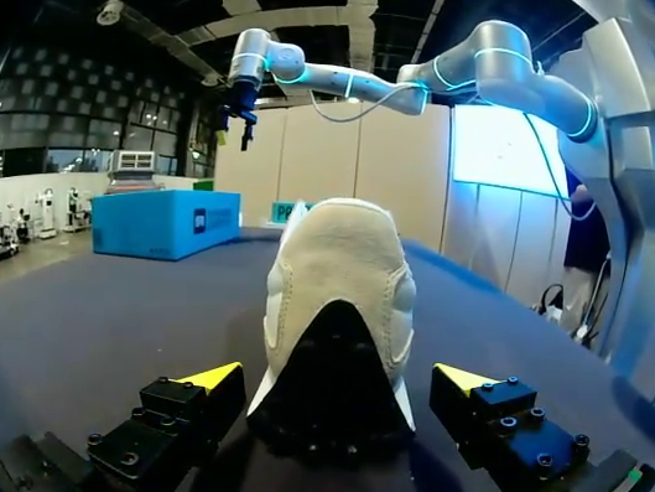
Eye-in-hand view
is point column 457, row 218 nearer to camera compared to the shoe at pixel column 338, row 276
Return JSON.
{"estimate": false}
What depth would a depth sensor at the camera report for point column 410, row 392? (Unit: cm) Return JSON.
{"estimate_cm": 15.7}
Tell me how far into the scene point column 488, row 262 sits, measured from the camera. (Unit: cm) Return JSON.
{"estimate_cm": 211.7}
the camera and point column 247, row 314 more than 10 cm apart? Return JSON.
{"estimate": true}
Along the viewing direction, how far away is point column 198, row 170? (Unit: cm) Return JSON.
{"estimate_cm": 587.1}
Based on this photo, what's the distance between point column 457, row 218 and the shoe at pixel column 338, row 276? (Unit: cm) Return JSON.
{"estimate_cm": 228.3}
